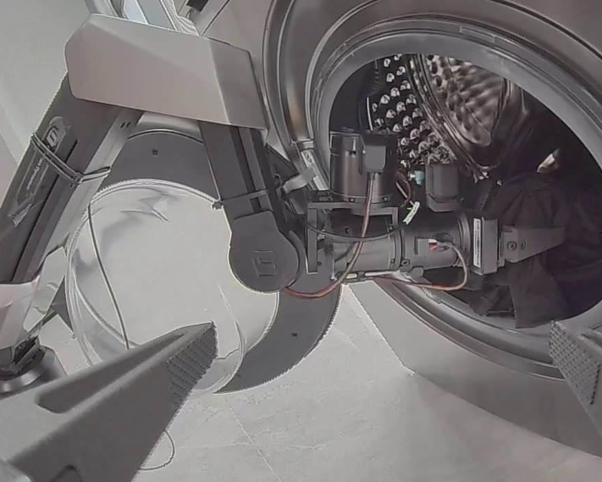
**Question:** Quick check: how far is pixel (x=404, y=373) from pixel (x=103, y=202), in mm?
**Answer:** 624

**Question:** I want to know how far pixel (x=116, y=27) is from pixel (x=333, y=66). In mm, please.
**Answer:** 165

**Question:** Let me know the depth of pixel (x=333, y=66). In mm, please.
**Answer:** 262

